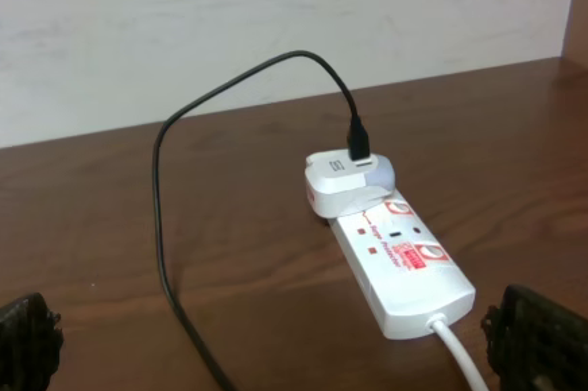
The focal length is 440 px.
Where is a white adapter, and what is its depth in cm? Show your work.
Location: (349, 185)
Endpoints: (308, 187), (393, 176)
Size in pixels = √((393 − 308)² + (187 − 176)²) = 86 px
Physical size ≈ 6.9 cm
Depth = focal length × physical size ÷ size in pixels = 440 × 6.9 ÷ 86 = 35.3 cm
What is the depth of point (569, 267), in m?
0.312
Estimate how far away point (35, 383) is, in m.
0.088
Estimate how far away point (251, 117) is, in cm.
59.4
